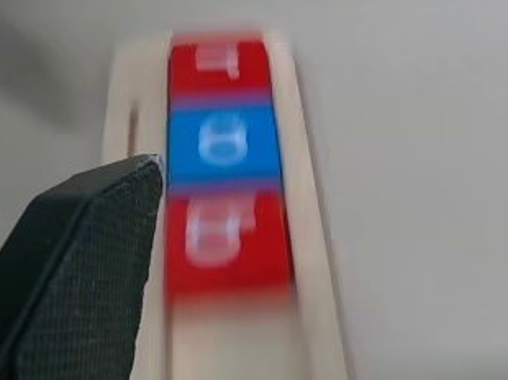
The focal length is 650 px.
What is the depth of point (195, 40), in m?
0.22
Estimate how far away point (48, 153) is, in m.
0.19
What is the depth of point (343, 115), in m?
0.21
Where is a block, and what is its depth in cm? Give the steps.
Pixel: (226, 238)
Opposite edges: (166, 249), (287, 240)
Apparent size = √((287 - 166)² + (249 - 240)²) = 121 px
True size ≈ 3.1 cm
Distance from the camera = focal length · true size / apparent size = 650 · 3.1 / 121 = 16.7 cm
